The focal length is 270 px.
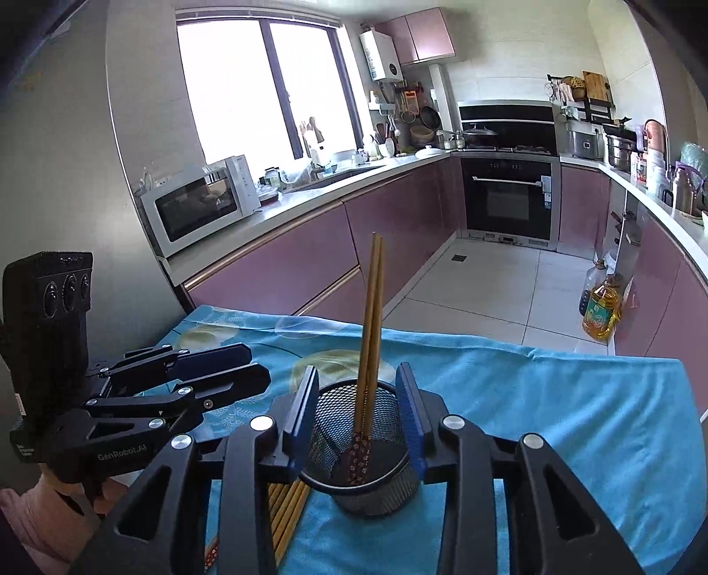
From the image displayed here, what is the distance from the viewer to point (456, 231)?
7.425 feet

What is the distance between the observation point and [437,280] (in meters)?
1.795

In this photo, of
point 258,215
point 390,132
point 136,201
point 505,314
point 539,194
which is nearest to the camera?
point 136,201

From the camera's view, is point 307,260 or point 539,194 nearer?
point 307,260

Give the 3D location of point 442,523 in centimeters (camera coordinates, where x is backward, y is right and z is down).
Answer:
(-16.1, 7.1, 17.7)

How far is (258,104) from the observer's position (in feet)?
4.168

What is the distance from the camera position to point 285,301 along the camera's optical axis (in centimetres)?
96.2

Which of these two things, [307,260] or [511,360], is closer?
[511,360]

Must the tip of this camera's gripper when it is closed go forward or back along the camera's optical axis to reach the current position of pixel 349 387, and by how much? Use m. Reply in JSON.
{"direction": "forward", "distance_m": 0.059}

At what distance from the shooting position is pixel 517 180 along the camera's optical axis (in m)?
1.640

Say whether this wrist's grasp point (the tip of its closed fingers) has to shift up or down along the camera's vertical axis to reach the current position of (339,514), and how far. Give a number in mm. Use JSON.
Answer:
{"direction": "down", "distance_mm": 146}

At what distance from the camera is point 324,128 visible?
1.766 metres

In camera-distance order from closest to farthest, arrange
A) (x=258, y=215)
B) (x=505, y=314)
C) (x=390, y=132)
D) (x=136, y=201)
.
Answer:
(x=136, y=201)
(x=258, y=215)
(x=505, y=314)
(x=390, y=132)

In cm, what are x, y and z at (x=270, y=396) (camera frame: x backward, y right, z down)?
(-32.1, -10.7, 11.4)

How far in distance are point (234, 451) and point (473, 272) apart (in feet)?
6.374

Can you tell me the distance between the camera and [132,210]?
429 mm

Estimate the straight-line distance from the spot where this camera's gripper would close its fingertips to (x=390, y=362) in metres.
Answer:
0.205

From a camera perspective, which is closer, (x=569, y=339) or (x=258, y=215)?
(x=258, y=215)

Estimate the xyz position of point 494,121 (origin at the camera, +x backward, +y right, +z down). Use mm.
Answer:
(-1732, 1220, -1618)

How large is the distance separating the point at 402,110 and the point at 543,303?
2.090 metres

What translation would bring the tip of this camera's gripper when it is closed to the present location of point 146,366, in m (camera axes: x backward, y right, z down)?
(-0.010, -0.141, 0.004)

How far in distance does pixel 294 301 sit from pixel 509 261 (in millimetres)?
1633

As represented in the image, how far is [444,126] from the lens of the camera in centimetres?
210.5

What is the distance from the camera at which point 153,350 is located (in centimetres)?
16.3

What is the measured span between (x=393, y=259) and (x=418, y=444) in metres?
1.477

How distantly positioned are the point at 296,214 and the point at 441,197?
4.562ft

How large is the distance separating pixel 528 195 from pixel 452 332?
1.316 meters
